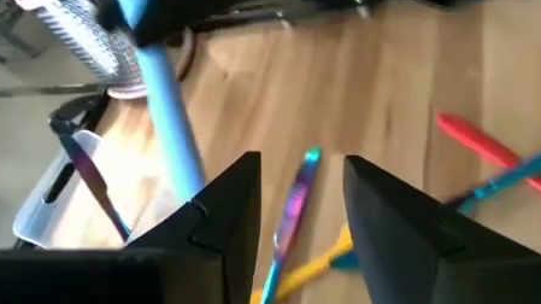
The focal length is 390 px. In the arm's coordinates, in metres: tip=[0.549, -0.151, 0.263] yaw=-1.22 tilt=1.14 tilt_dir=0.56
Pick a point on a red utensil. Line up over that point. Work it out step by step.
Red utensil: at (492, 150)
Where the gripper would land: below the picture
Gap right in the picture ≈ 0.090 m
Gap up in the picture ≈ 0.127 m
Picture right, in the arm's axes = (cos(yaw), sin(yaw)) = (cos(-1.22), sin(-1.22)) = (0.344, -0.939)
Picture up, in the arm's axes = (-sin(yaw), cos(yaw)) = (0.939, 0.344)
Move = gap right × picture right + gap up × picture up = 0.090 × (0.344, -0.939) + 0.127 × (0.939, 0.344) = (0.150, -0.041) m
New position = tip + move = (0.549, -0.151) + (0.150, -0.041) = (0.699, -0.192) m
Distance to move = √(0.150² + (-0.041)²) = 0.156 m
Lined up already (within 0.02 m)? 0.156 ≥ 0.02, so no
